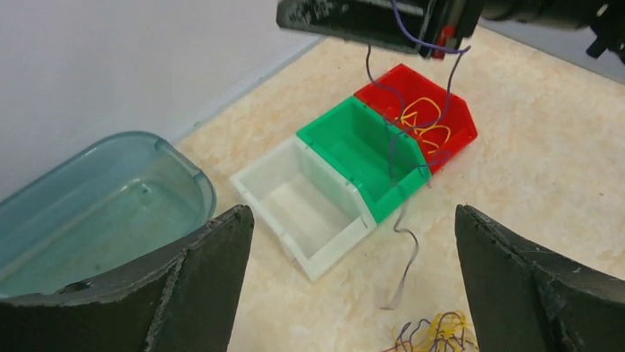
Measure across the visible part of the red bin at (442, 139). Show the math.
Actual size ≈ 18.3 cm
Opposite edges: (385, 74), (460, 149)
Size in the image = √((460 − 385)² + (149 − 74)²) = 106 px
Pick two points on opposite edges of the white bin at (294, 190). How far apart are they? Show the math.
Actual size ≈ 18.4 cm
Opposite edges: (266, 155), (347, 252)
Size in the image = √((347 − 266)² + (252 − 155)²) = 126 px
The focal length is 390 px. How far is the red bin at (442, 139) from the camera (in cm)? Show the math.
Depth = focal length × actual size ÷ size in the image = 390 × 18.3 ÷ 106 = 67.3 cm
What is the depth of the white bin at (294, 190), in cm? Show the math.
Depth = focal length × actual size ÷ size in the image = 390 × 18.4 ÷ 126 = 57.0 cm
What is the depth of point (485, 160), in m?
0.651
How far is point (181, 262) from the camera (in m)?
0.090
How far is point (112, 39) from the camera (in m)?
0.551
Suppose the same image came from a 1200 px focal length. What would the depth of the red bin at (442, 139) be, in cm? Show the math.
Depth = focal length × actual size ÷ size in the image = 1200 × 18.3 ÷ 106 = 207.2 cm
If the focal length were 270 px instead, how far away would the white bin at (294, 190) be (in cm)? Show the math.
Depth = focal length × actual size ÷ size in the image = 270 × 18.4 ÷ 126 = 39.4 cm
